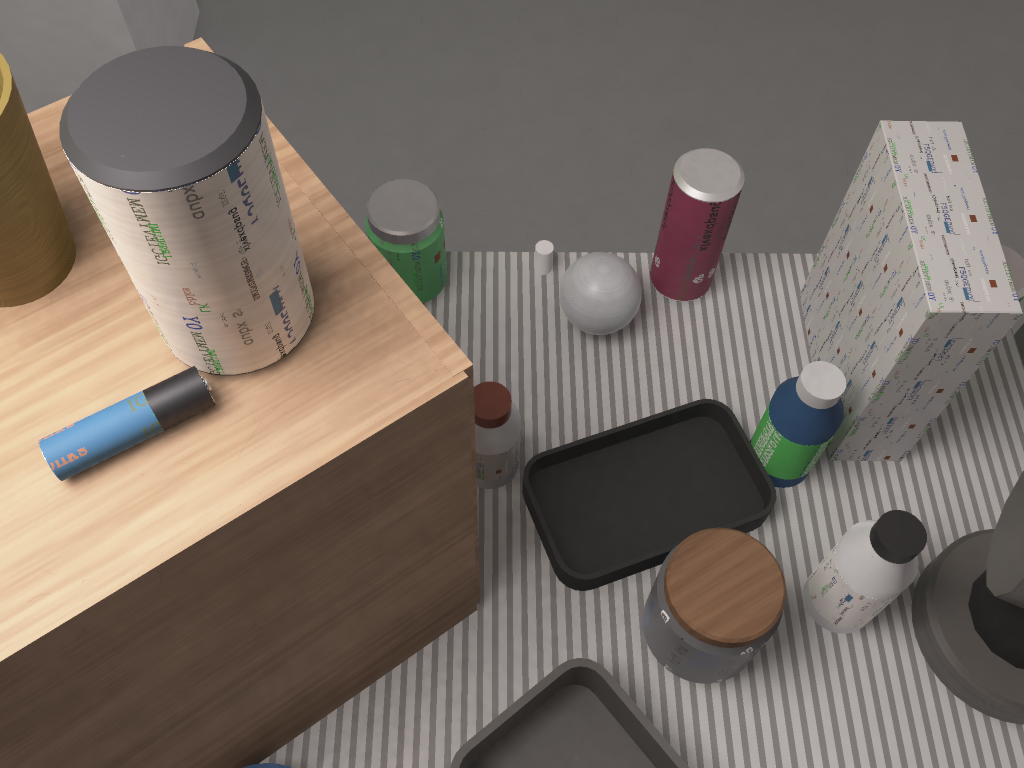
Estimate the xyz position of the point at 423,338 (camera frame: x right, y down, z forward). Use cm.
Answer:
(-3.8, -2.0, 42.3)

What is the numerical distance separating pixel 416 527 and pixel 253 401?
0.433ft

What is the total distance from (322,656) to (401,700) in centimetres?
11.8

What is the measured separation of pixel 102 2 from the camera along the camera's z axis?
1.54 metres

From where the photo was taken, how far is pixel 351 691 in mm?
646

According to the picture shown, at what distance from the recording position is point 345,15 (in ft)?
6.49

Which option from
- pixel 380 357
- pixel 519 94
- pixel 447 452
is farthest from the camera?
pixel 519 94

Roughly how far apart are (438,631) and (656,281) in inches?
13.56

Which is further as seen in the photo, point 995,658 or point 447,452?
point 995,658

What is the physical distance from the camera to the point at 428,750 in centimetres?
64.1

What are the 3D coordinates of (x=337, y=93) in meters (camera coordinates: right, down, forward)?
(-0.333, -0.555, 1.866)

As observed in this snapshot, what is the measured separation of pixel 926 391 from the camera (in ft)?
2.17

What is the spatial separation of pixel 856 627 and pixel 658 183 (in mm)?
1212

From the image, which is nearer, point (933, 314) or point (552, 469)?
point (933, 314)

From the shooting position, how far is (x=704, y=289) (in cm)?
81.9

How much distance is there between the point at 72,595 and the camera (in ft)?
1.19

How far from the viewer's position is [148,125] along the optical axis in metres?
0.32
